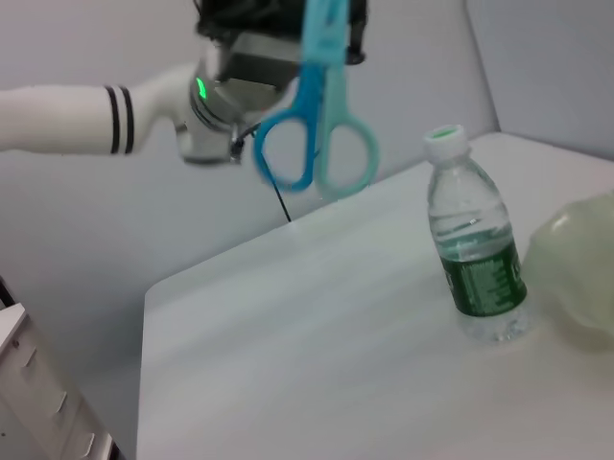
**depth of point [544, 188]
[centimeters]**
It's roughly 68.5 cm from the lens.

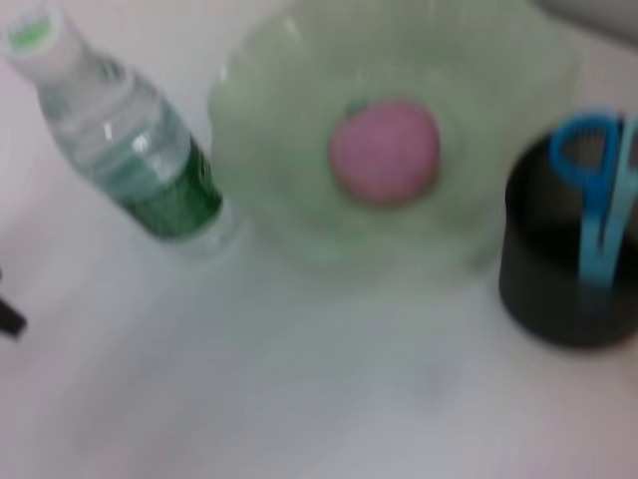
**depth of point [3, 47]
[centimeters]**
It's roughly 24.5 cm from the lens.

